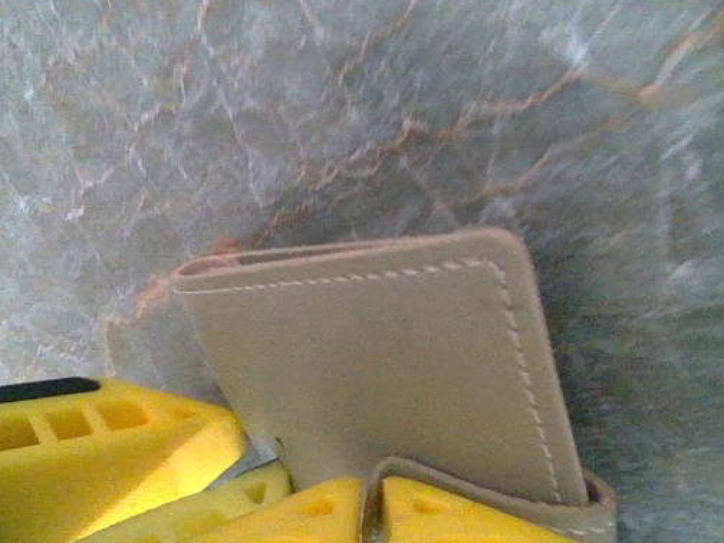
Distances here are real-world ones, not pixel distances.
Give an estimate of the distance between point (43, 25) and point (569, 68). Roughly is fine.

It comes to 12 cm.

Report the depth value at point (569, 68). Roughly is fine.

Somewhere near 7 cm.

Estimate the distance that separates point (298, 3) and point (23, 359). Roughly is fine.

roughly 19 cm

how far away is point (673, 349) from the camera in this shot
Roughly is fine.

Point (673, 349) sits about 8 cm away.

